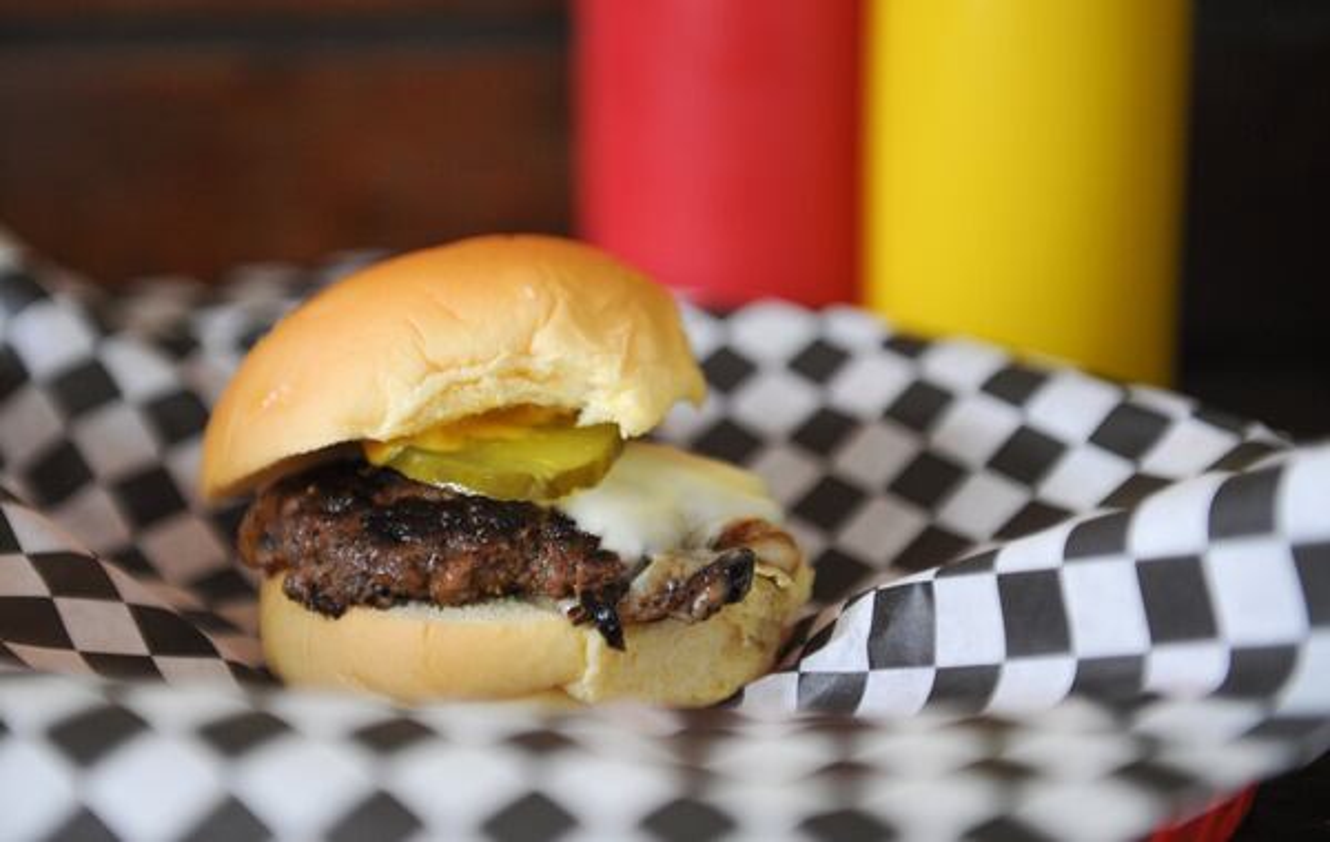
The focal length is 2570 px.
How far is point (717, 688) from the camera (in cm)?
40.3
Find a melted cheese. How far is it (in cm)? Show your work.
Position in the image: (666, 501)
Opposite edges: (559, 508), (768, 495)
Size in pixels = sqrt((768 - 559)**2 + (508 - 495)**2) = 209 px
Real size ~ 3.4 cm
Depth = focal length * real size / size in pixels = 2570 * 3.4 / 209 = 41.8 cm
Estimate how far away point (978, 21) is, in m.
0.523
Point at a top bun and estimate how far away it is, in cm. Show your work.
Position in the image: (451, 355)
Opposite edges: (216, 408), (677, 311)
Size in pixels = sqrt((677 - 216)**2 + (408 - 311)**2) = 471 px
Real size ~ 7.5 cm
Depth = focal length * real size / size in pixels = 2570 * 7.5 / 471 = 40.9 cm
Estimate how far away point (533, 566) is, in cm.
39.6
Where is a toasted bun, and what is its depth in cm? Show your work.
Position in the image: (526, 648)
Opposite edges: (264, 652), (779, 643)
Size in pixels = sqrt((779 - 264)**2 + (652 - 643)**2) = 515 px
Real size ~ 7.9 cm
Depth = focal length * real size / size in pixels = 2570 * 7.9 / 515 = 39.4 cm
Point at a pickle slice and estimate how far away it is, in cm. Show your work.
Position in the image: (513, 461)
Opposite edges: (366, 457), (617, 457)
Size in pixels = 617 - 366 = 251 px
Real size ~ 3.9 cm
Depth = focal length * real size / size in pixels = 2570 * 3.9 / 251 = 39.9 cm
